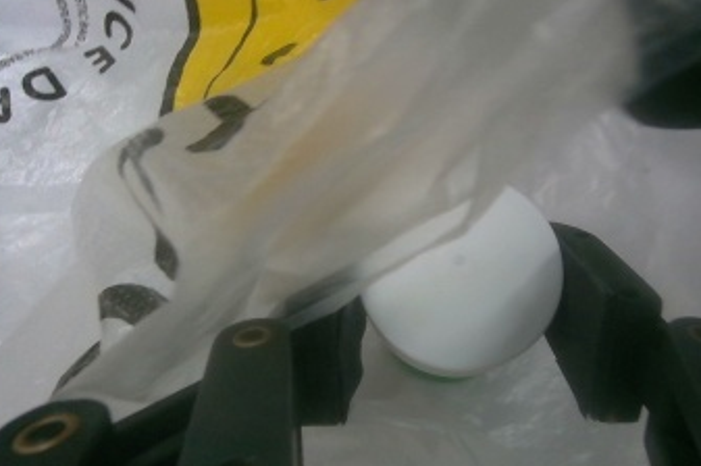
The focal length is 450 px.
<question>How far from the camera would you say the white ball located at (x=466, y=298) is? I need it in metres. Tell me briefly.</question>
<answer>Along the camera's viewing axis, the white ball located at (x=466, y=298) is 0.070 m out.</answer>
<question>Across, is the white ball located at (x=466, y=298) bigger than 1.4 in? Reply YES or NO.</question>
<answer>NO</answer>
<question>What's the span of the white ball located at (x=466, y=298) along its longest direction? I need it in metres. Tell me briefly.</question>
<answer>Lengthwise, the white ball located at (x=466, y=298) comes in at around 0.032 m.</answer>
